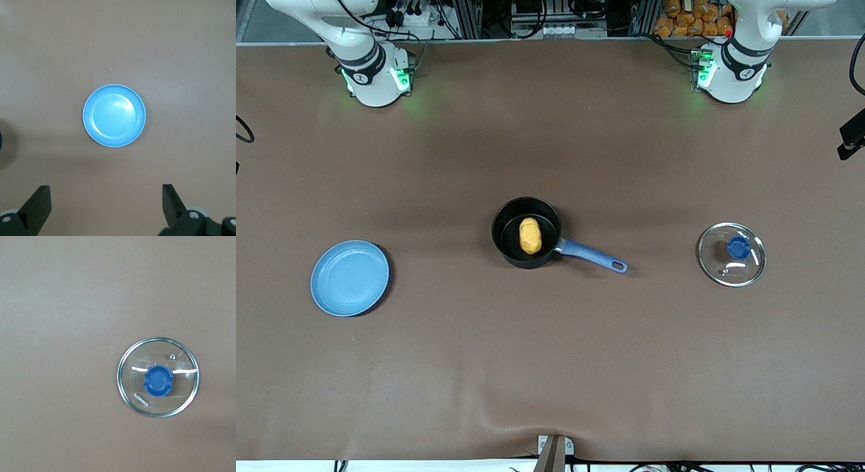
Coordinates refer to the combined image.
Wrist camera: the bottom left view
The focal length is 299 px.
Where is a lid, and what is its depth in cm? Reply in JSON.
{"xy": [160, 377], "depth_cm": 57.9}
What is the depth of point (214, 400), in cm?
64.4
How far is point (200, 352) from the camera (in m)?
0.631
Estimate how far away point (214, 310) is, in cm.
62.0
